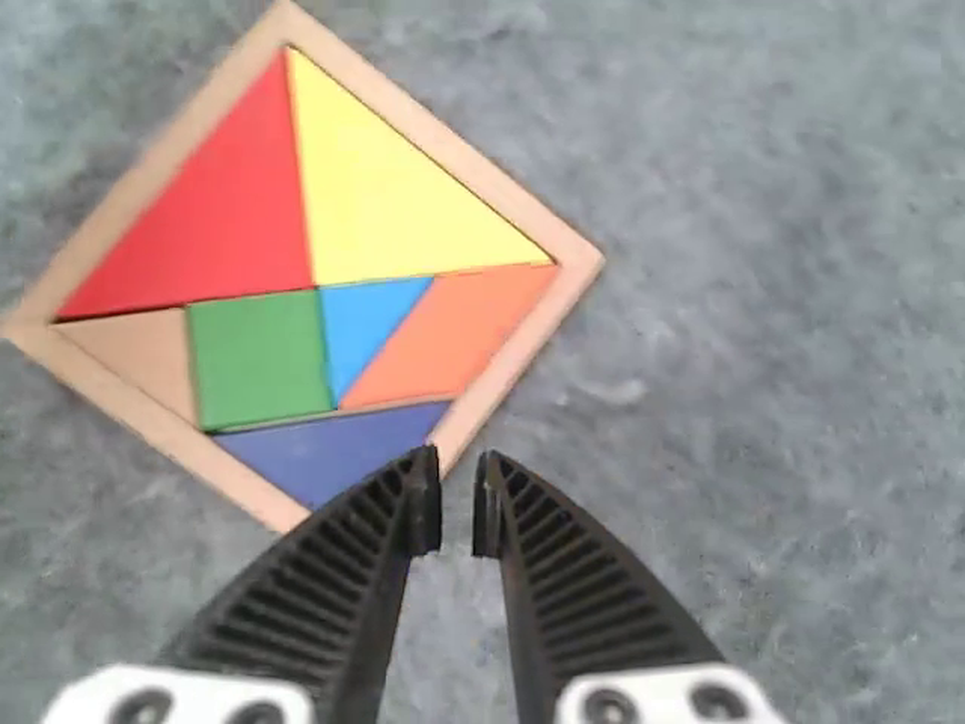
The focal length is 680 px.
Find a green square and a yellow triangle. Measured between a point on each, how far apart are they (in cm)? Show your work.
Green square: at (257, 346), depth ≈ 19.5 cm
Yellow triangle: at (386, 214), depth ≈ 19.9 cm
Difference in the image plane ≈ 5.3 cm
Depth difference = 19.9 - 19.5 = 0.4 cm
Straight-line distance = √(difference in the image plane² + depth difference²) = √(5.3² + 0.4²) = 5.3 cm
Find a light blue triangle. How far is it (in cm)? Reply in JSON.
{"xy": [364, 315], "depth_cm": 19.9}
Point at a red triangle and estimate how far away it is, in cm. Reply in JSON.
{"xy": [222, 234], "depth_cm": 19.4}
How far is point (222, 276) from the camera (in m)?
0.194
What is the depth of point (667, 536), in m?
0.220
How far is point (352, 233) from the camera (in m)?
0.197
